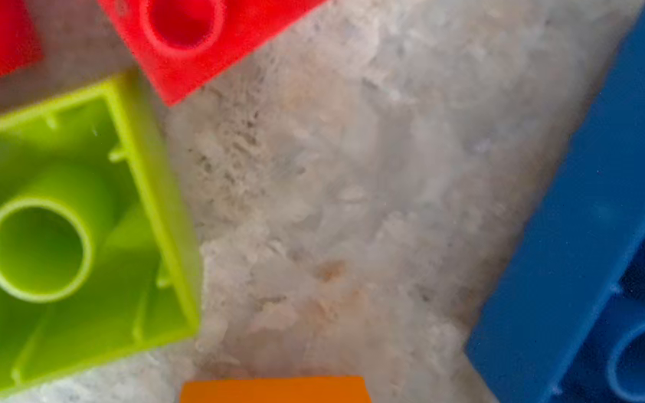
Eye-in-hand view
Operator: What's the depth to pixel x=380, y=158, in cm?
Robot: 8.8
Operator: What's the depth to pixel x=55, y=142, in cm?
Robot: 7.5
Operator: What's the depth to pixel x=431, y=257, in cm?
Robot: 9.7
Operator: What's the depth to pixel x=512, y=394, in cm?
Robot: 8.5
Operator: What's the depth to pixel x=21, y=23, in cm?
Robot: 6.6
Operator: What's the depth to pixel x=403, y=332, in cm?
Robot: 10.1
